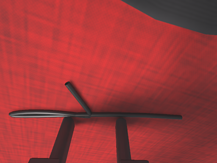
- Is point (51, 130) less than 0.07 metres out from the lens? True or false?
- False.
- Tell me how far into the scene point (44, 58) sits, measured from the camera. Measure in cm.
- I'd say 8.3 centimetres.
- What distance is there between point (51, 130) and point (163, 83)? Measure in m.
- About 0.124 metres, straight-line.
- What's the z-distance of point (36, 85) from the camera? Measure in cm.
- Point (36, 85) sits about 9.7 centimetres away.
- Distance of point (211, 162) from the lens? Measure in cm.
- About 19.5 centimetres from the camera.
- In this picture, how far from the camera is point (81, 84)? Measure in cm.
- Maybe 9.7 centimetres.
